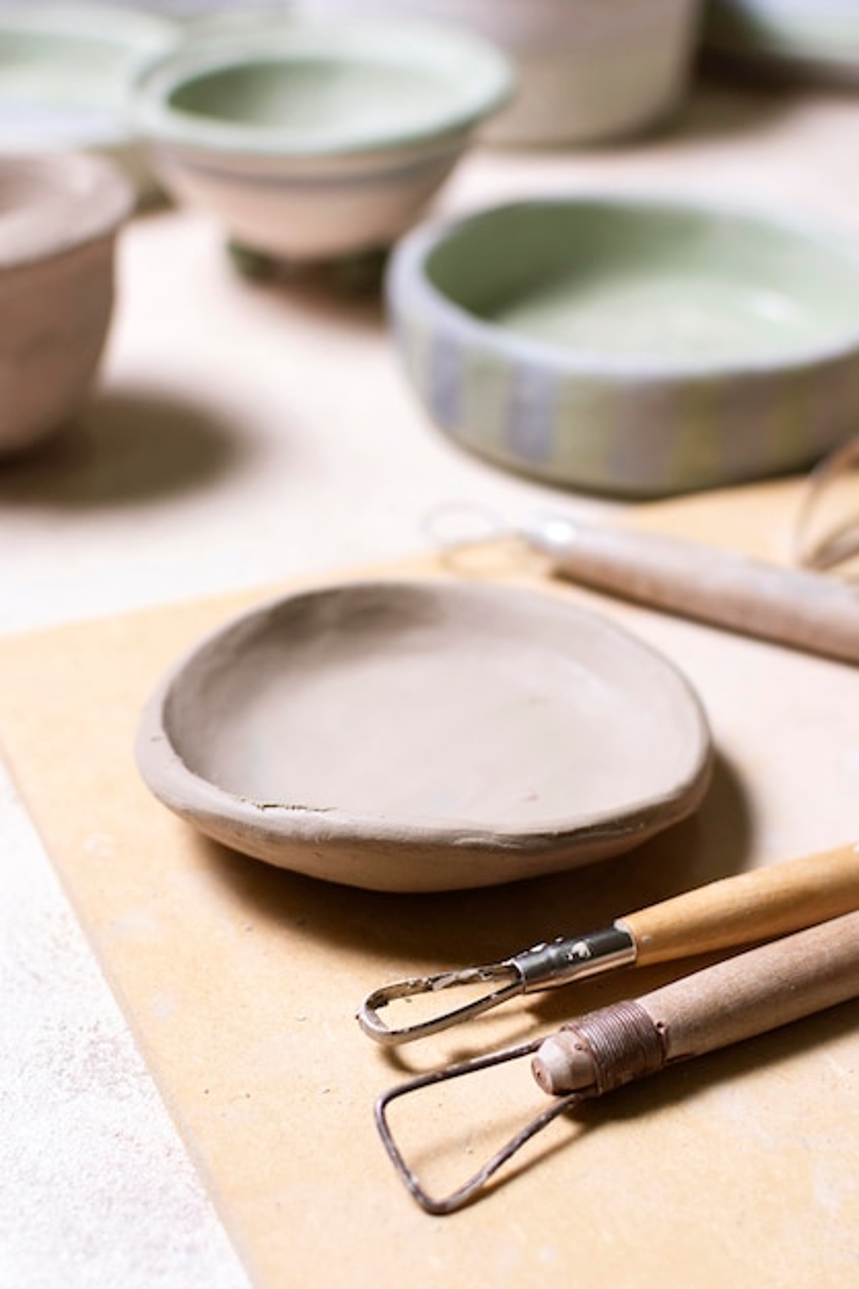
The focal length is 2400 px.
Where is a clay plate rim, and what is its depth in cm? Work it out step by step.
Position in the image: (417, 839)
Endpoints: (141, 773), (709, 777)
Size in the image = √((709 − 141)² + (777 − 773)²) = 568 px
Physical size ≈ 11.8 cm
Depth = focal length × physical size ÷ size in the image = 2400 × 11.8 ÷ 568 = 49.9 cm
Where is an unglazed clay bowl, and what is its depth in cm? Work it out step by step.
Position in the image: (423, 738)
Endpoints: (139, 734), (707, 742)
Size in the image = √((707 − 139)² + (742 − 734)²) = 568 px
Physical size ≈ 12.8 cm
Depth = focal length × physical size ÷ size in the image = 2400 × 12.8 ÷ 568 = 54.1 cm
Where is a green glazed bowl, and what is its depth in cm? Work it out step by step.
Position in the image: (318, 128)
Endpoints: (153, 149), (507, 95)
Size in the image = √((507 − 153)² + (149 − 95)²) = 358 px
Physical size ≈ 11.4 cm
Depth = focal length × physical size ÷ size in the image = 2400 × 11.4 ÷ 358 = 76.4 cm
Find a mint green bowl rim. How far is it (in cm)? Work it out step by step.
Position in the image: (332, 46)
Endpoints: (134, 103), (509, 71)
Size in the image = √((509 − 134)² + (103 − 71)²) = 376 px
Physical size ≈ 12.5 cm
Depth = focal length × physical size ÷ size in the image = 2400 × 12.5 ÷ 376 = 79.8 cm
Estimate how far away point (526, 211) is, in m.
0.742
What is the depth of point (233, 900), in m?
0.516
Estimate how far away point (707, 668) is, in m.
0.585
